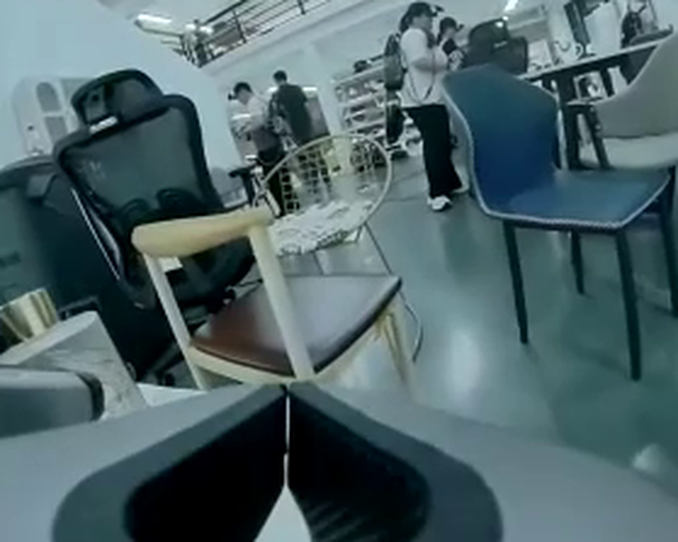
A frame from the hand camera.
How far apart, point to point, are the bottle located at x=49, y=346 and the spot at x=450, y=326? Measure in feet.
4.3
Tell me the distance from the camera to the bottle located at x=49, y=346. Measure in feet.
0.5
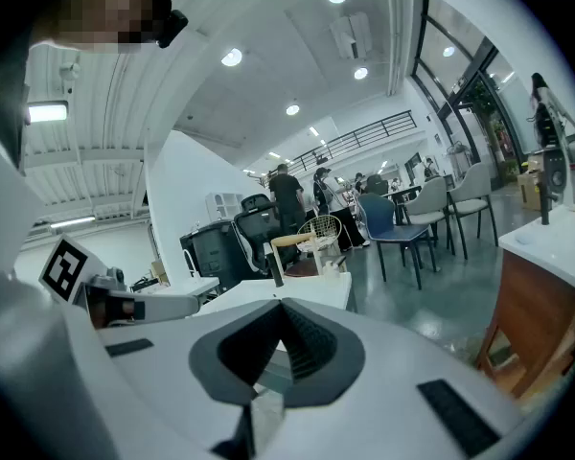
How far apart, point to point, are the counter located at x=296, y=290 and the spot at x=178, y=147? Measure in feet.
12.6
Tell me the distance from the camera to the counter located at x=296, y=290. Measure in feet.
2.1
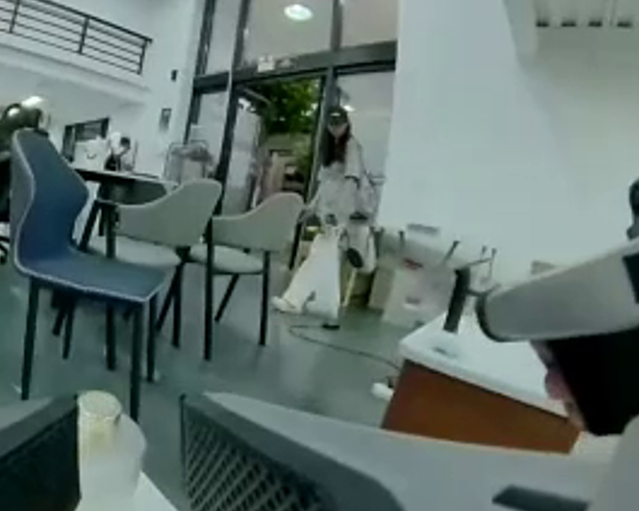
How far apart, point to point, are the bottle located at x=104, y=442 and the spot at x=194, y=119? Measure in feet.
20.7
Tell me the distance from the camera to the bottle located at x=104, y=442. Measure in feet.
0.6
